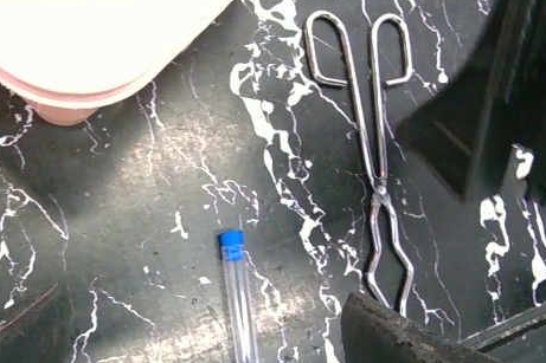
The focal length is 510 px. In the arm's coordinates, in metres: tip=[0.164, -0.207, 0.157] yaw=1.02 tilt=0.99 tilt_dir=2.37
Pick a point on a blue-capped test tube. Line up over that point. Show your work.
Blue-capped test tube: at (231, 239)
Going straight down, the gripper lands at: (130, 291)
Gap right in the picture ≈ 0.057 m
Gap up in the picture ≈ 0.029 m
Picture right, in the arm's axes = (cos(yaw), sin(yaw)) = (cos(1.02), sin(1.02)) = (0.523, 0.852)
Picture up, in the arm's axes = (-sin(yaw), cos(yaw)) = (-0.852, 0.523)
Move = gap right · picture right + gap up · picture up = 0.057 · (0.523, 0.852) + 0.029 · (-0.852, 0.523) = (0.005, 0.064) m
Target = tip + move = (0.164, -0.207) + (0.005, 0.064) = (0.169, -0.143) m
Length of the move = √(0.005² + 0.064²) = 0.064 m
Lined up before the move (within 0.02 m)? 0.064 ≥ 0.02, so no
